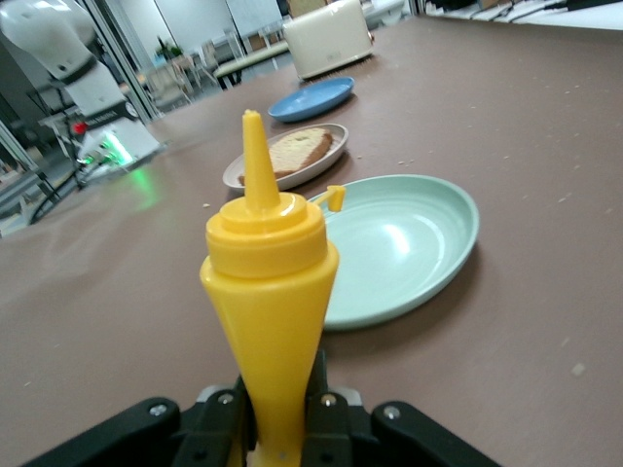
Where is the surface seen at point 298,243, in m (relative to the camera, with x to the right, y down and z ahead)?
(-0.004, 0.002, 0.099)

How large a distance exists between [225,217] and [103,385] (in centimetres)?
29.6

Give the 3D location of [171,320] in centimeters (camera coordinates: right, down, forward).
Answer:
(-13.7, 8.2, 36.0)

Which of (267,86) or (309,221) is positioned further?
(267,86)

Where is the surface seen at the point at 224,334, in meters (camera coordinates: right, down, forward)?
(-0.076, 0.084, 0.318)

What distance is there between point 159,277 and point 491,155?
401 mm

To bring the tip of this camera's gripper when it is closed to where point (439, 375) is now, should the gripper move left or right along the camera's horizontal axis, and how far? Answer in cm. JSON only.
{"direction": "right", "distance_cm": 8.5}

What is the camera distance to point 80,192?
3.102 ft

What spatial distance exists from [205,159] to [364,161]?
0.416m

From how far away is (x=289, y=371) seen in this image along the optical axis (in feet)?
0.378

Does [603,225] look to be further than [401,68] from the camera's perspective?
No

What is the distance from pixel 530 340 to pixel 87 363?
1.212 ft

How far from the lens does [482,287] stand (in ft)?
0.871

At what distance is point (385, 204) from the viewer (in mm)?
382

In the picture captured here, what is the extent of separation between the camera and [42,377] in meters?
0.356

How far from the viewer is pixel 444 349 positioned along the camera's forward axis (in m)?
0.235

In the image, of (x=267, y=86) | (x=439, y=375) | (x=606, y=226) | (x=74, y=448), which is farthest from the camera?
(x=267, y=86)

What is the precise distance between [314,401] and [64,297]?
19.16 inches

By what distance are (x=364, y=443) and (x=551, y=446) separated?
125 millimetres

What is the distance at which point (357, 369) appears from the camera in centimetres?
24.5

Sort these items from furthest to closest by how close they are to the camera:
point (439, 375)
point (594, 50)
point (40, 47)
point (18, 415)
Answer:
1. point (40, 47)
2. point (594, 50)
3. point (18, 415)
4. point (439, 375)

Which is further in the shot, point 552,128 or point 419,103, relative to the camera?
point 419,103

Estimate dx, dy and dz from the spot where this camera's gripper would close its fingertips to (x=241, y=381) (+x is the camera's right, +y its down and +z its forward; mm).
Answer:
(-14, -9, -34)

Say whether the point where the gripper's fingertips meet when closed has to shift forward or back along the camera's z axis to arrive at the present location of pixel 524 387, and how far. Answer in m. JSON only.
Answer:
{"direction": "forward", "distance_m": 0.036}

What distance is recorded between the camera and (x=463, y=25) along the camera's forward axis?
41.16 inches

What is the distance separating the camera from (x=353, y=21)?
3.414ft

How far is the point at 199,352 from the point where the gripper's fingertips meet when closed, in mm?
174
